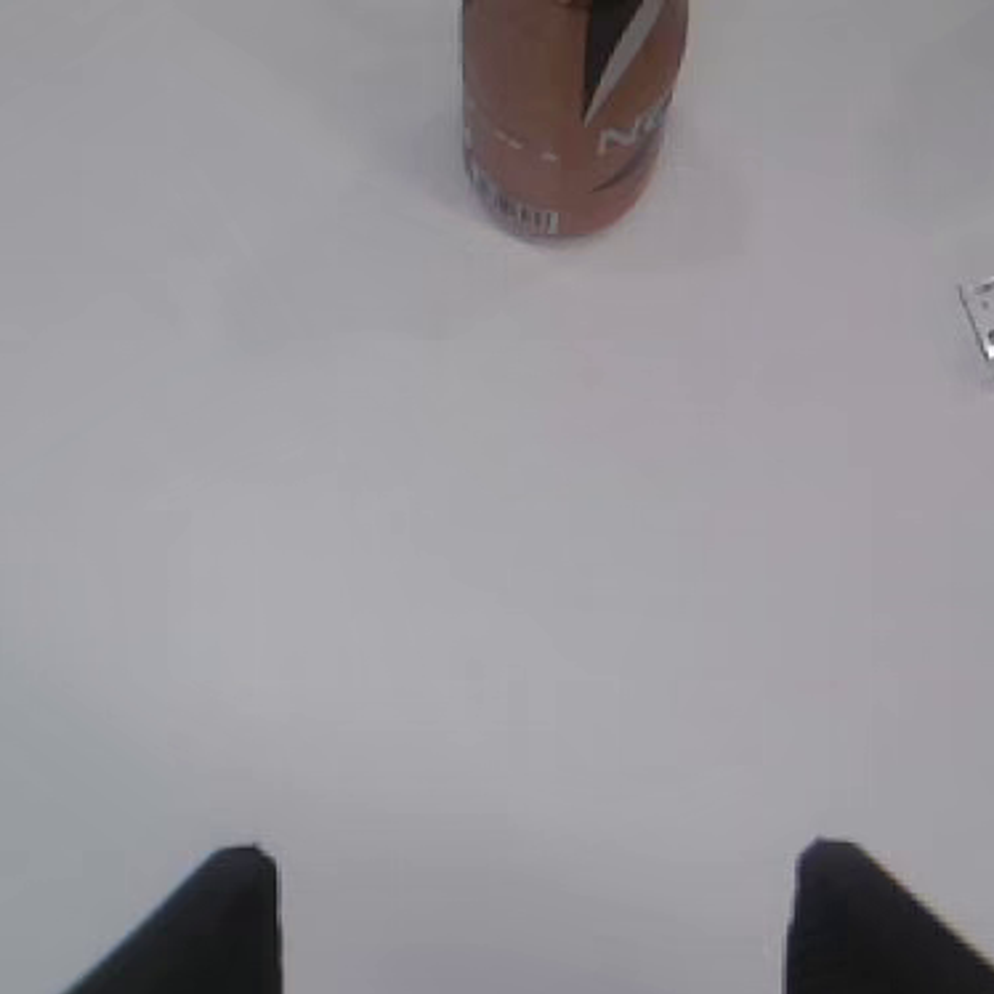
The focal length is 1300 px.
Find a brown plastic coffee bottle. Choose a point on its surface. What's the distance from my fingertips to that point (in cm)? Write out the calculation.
Where the fingertips would meet: pixel (534, 937), depth ≈ 12.0 cm
Brown plastic coffee bottle: pixel (570, 78), depth ≈ 30.4 cm
Ahead = object depth - fingertip depth = 30.4 - 12.0 = 18.4 cm
Right of the fingertips ≈ 1.2 cm
Down from the fingertips ≈ -15.1 cm
Total distance = √(ahead² + right² + down²) = √(18.4² + 1.2² + (-15.1)²) = 23.8 cm
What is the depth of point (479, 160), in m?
0.359
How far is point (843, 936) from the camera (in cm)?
10.0
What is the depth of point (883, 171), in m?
0.395
